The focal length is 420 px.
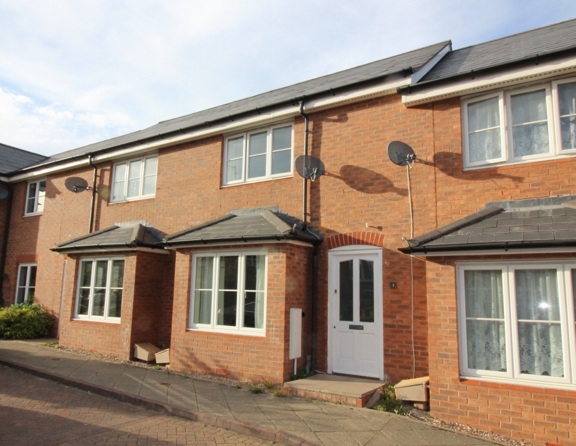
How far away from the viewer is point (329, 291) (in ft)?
26.1

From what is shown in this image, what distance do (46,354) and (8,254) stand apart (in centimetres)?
716

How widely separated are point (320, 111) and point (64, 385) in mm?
7258

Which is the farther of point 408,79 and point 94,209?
point 94,209

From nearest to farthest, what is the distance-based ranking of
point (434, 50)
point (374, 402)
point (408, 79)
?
point (374, 402) → point (408, 79) → point (434, 50)

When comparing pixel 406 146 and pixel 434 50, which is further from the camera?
pixel 434 50

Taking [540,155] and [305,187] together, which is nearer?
[540,155]

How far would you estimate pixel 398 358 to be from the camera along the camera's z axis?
6.96 metres

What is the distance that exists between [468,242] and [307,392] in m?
3.48

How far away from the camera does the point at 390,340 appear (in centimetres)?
709

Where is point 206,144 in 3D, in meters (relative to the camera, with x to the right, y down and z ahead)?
(-2.02, -1.98, 10.79)

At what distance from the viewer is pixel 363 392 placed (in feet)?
20.7

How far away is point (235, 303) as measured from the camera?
8.33 meters

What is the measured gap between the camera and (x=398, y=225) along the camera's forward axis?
7433 mm

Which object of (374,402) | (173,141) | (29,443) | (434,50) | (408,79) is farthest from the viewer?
(173,141)

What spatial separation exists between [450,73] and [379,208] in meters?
2.87

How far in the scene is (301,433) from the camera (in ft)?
16.6

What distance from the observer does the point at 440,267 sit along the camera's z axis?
591cm

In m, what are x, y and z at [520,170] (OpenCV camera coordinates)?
(3.77, -0.86, 6.49)

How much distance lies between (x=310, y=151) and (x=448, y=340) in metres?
4.90

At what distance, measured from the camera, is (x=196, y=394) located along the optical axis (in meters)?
6.86

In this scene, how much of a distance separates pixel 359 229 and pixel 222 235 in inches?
107

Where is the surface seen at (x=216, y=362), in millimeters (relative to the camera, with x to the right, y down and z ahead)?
(-1392, 2729, 8147)
